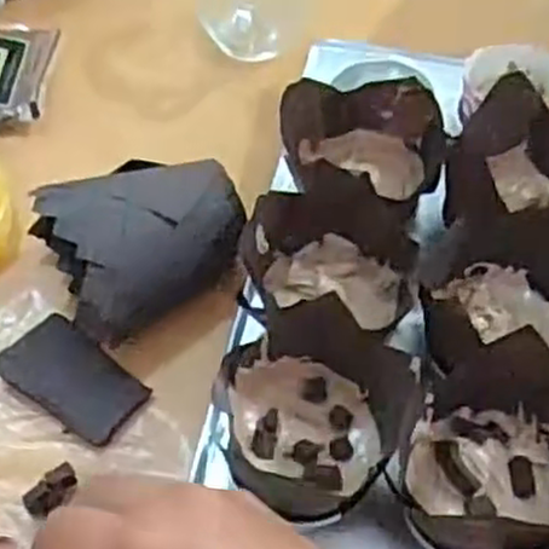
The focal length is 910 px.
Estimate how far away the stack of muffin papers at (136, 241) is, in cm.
44.2
